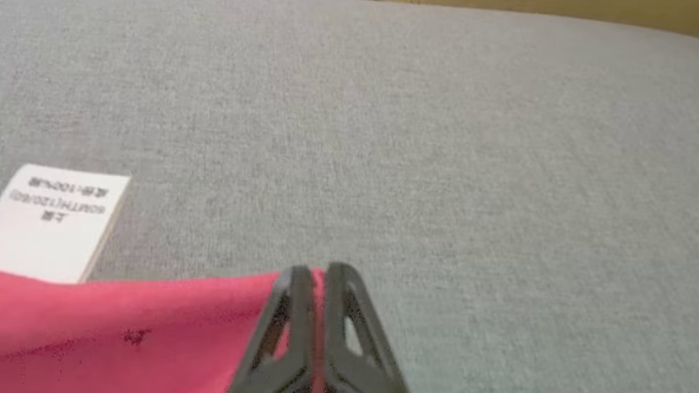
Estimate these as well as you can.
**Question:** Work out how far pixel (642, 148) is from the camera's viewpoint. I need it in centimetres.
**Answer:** 30.8 centimetres

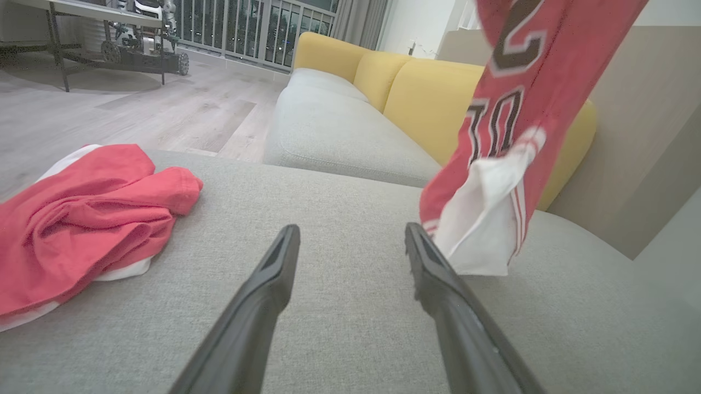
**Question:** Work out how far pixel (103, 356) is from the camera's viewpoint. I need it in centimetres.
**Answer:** 16.9 centimetres

